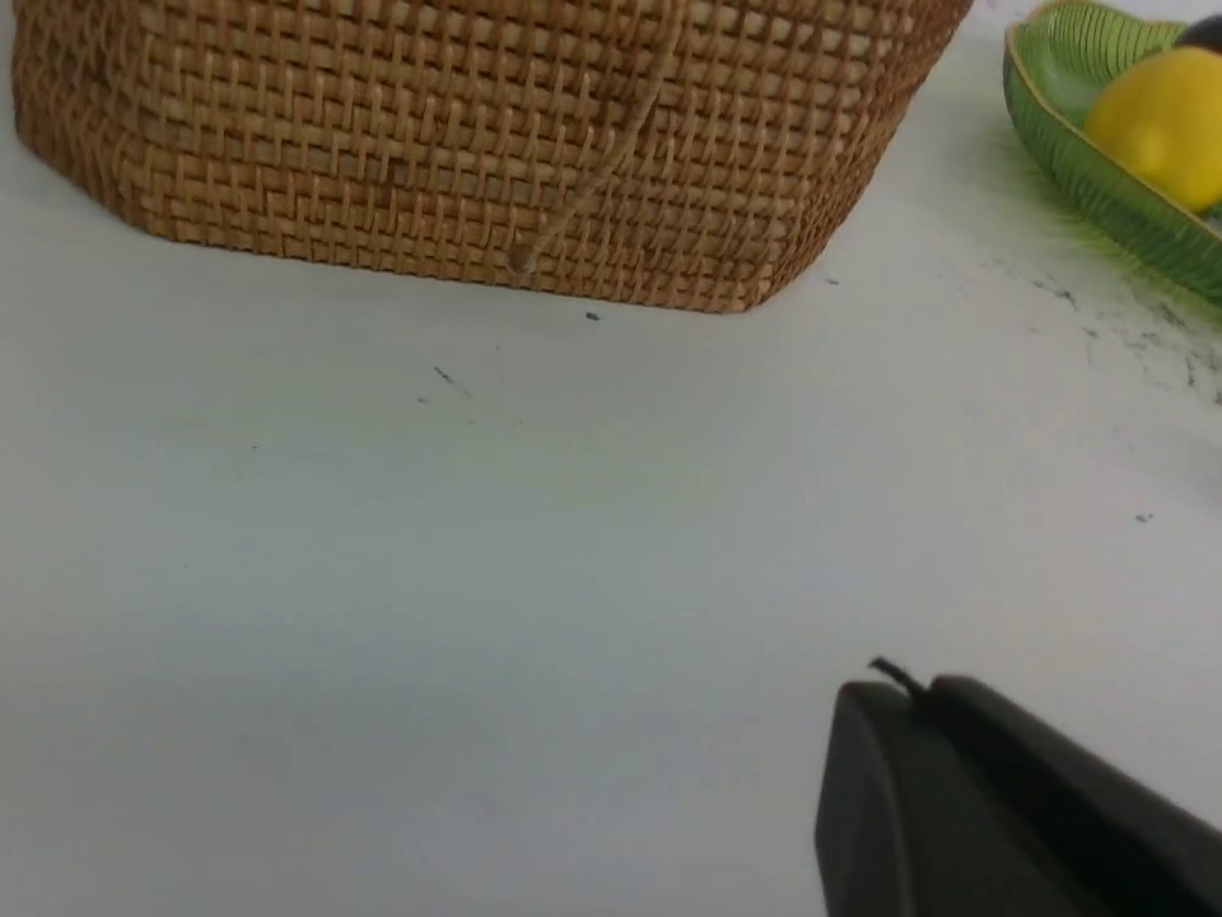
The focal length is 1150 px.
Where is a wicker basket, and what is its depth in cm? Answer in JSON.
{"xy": [466, 142], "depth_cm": 30.1}
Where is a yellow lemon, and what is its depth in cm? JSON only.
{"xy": [1179, 126], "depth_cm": 45.2}
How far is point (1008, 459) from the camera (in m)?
0.371
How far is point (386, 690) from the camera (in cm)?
23.6
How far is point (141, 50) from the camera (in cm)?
28.3
